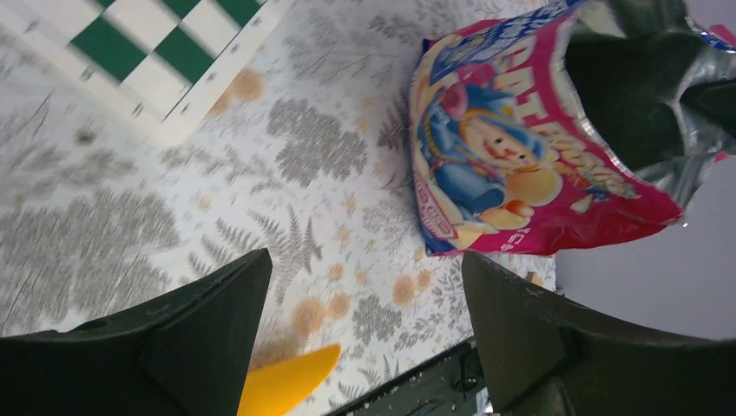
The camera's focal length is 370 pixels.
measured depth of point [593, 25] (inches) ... 11.7
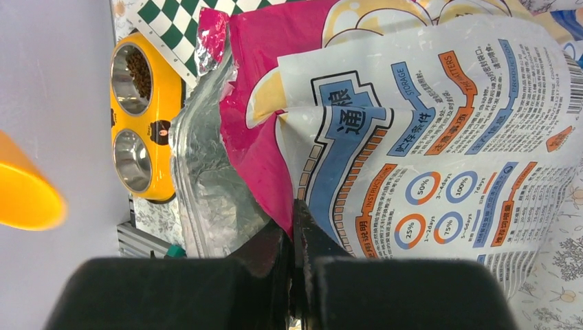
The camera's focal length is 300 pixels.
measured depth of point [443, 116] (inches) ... 7.2
